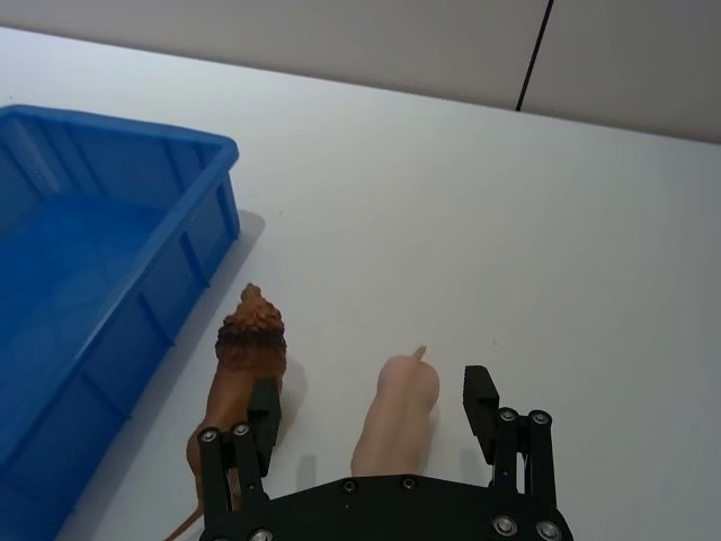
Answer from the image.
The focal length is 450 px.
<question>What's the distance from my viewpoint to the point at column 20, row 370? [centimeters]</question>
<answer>I'd estimate 25.3 cm.</answer>
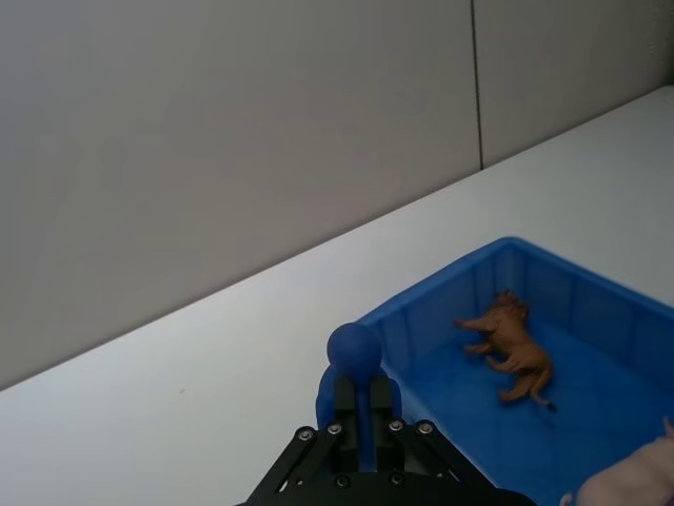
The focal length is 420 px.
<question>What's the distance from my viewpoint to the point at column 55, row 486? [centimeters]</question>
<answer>I'd estimate 34.2 cm.</answer>
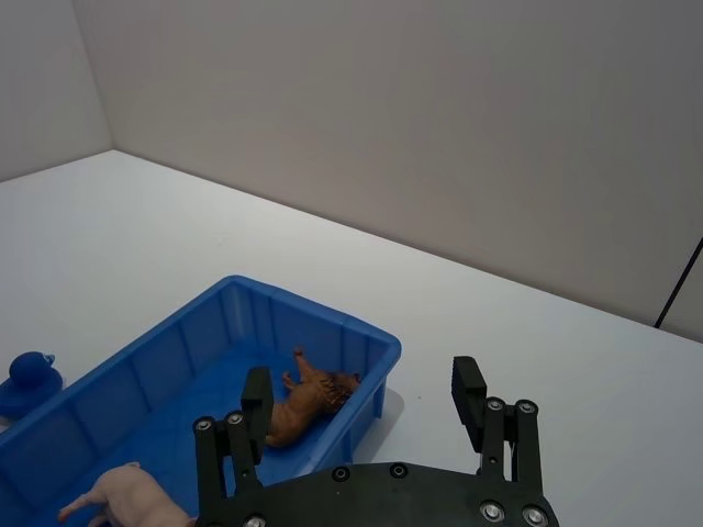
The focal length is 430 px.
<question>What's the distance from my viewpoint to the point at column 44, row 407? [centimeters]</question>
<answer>I'd estimate 27.7 cm.</answer>
